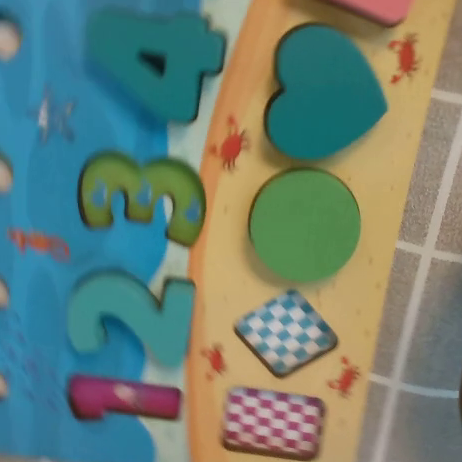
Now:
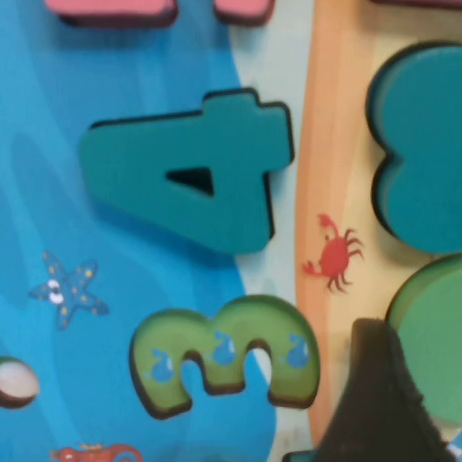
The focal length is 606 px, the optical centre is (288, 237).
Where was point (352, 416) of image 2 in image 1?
on the gripper
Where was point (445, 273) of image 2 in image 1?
[296, 173]
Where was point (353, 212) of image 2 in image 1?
[250, 120]
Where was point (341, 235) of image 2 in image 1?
[239, 133]
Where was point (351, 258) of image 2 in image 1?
[241, 150]
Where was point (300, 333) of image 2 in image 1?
[197, 195]
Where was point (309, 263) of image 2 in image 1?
[214, 146]
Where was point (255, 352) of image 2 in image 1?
[164, 198]
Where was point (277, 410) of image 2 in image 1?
[169, 243]
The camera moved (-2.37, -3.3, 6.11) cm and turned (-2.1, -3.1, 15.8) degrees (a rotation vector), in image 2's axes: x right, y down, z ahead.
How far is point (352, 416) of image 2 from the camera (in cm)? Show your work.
Match in image 1: it moves with the camera, so can't triangulate
Depth by eye ≈ 7.7 cm
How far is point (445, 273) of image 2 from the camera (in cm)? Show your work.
Match in image 1: (296, 173)
Lens distortion: small
With the camera's turn undone = (296, 173) rotated by (2.1, 3.1, -15.8) degrees = (308, 146)
Disparity in x = 308 - 445 = -137 px
Pixels from centre = 308 - 288 = 20 px
Depth = (focal length · move right - pixels from centre · move ahead) / disparity = (606 · (-2.37) - 20 · 6.11) / (-137) = (-1436.22 - 122.2) / (-137) = -1558.42 / (-137) = 11.4 cm
